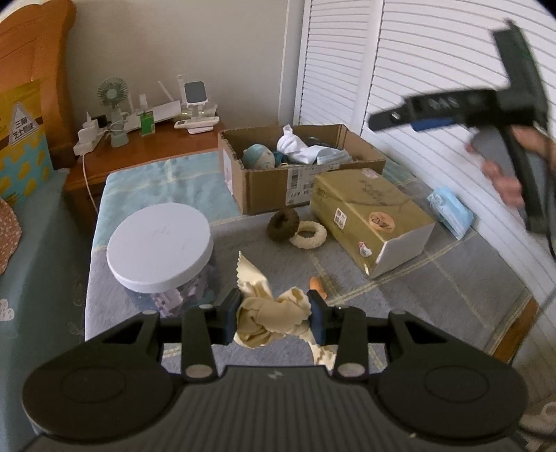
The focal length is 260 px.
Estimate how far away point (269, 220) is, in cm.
33.5
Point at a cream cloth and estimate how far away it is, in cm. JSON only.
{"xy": [265, 317], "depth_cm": 12.5}
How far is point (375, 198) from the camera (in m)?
0.280
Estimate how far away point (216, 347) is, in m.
0.208
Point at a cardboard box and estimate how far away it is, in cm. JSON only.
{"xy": [377, 223], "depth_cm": 24.7}
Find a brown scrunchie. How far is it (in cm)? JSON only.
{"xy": [282, 226], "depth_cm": 29.7}
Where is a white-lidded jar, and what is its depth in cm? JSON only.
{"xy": [161, 256], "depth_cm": 19.1}
